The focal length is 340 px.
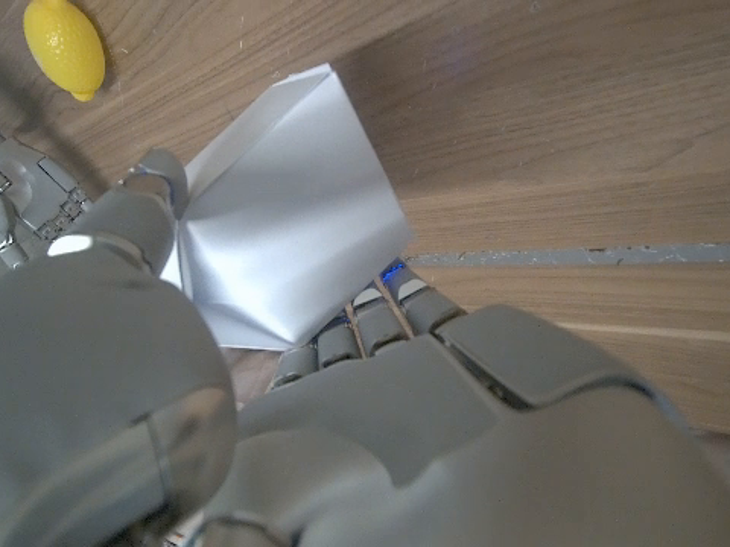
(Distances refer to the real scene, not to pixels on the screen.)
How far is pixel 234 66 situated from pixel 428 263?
267 millimetres

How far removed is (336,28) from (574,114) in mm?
177

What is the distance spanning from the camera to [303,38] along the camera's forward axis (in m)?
0.27

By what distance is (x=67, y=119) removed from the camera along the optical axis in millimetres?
428

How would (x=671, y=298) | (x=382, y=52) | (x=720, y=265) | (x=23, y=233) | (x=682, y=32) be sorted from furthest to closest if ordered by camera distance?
(x=23, y=233) → (x=671, y=298) → (x=720, y=265) → (x=382, y=52) → (x=682, y=32)

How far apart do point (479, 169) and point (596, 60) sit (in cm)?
9.4

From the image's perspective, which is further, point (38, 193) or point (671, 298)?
point (38, 193)

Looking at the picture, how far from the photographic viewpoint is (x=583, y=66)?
0.23 meters

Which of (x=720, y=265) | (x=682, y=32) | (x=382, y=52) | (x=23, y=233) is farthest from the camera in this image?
(x=23, y=233)

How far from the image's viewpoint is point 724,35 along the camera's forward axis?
0.682ft

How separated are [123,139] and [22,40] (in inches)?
5.21

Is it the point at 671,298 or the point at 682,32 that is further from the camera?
the point at 671,298

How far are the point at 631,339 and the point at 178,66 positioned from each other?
1.703ft

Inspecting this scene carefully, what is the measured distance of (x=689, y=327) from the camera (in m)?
0.35

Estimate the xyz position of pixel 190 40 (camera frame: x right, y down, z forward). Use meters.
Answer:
(-0.158, -0.194, 0.296)

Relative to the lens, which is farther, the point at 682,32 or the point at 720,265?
the point at 720,265

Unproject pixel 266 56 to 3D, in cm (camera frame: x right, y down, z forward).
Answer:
(-8.5, -17.0, 28.7)

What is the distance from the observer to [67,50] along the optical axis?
0.28 m

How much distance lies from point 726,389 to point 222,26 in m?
0.58

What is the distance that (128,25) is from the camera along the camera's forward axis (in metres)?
0.30

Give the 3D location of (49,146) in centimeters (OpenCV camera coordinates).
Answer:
(-49.9, -18.5, 48.9)

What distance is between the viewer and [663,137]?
248mm

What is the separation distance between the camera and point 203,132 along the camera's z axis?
0.37 m
